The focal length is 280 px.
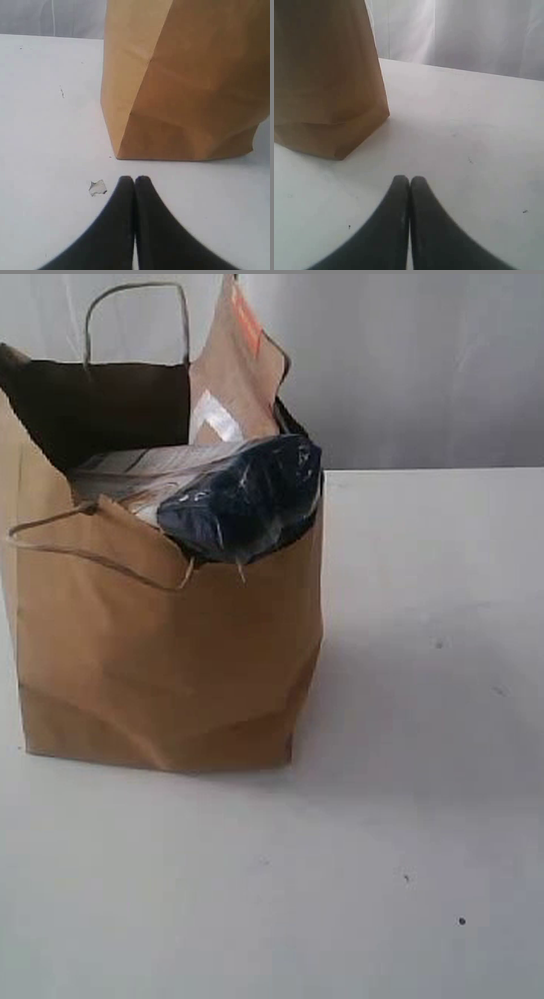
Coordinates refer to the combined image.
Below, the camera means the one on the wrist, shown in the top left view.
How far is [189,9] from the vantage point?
214 mm

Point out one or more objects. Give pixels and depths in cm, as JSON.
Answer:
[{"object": "brown paper bag", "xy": [199, 84], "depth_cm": 27.6}]

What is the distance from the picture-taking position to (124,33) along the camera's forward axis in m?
0.29

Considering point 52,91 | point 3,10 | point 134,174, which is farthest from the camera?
point 3,10

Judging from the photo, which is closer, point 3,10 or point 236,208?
point 236,208

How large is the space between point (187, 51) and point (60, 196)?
0.635 feet

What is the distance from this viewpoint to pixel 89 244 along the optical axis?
7.1 centimetres

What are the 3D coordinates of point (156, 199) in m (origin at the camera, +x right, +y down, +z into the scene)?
(0.007, 0.021, 0.094)

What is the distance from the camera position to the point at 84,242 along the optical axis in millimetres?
72

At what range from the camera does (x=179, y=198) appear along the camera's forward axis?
326 mm

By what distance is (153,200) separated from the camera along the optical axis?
9.6 centimetres

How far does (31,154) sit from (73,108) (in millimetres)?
120

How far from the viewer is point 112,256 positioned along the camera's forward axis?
0.212 ft

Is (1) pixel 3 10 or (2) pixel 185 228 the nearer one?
(2) pixel 185 228

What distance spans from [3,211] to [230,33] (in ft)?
0.86

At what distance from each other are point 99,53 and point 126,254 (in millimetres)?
607

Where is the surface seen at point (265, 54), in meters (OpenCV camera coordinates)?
(0.119, -0.073, 0.255)

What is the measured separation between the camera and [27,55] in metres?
0.55
